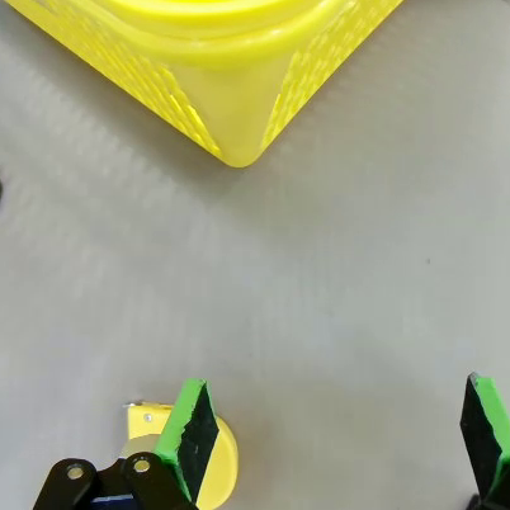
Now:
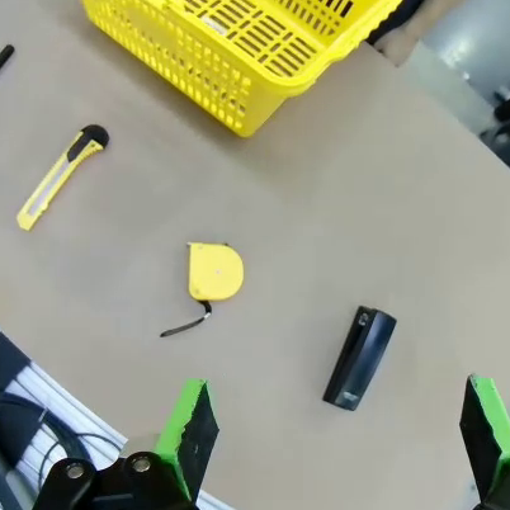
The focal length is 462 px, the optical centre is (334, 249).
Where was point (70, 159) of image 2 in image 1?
out of view
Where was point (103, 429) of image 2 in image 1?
out of view
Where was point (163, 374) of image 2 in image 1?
out of view
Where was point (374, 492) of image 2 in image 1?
out of view
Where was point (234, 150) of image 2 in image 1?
[221, 195]
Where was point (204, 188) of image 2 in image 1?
[163, 279]
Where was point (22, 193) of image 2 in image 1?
out of view
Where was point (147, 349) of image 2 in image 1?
out of view
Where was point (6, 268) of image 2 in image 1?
out of view
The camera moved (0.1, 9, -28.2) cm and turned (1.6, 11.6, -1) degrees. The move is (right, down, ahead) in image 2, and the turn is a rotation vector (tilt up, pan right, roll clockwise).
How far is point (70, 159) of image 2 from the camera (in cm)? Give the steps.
In image 1: out of view, so can't triangulate
Depth by eye ≈ 44.7 cm
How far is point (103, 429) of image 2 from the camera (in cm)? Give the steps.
In image 1: out of view, so can't triangulate
Depth by eye ≈ 53.5 cm
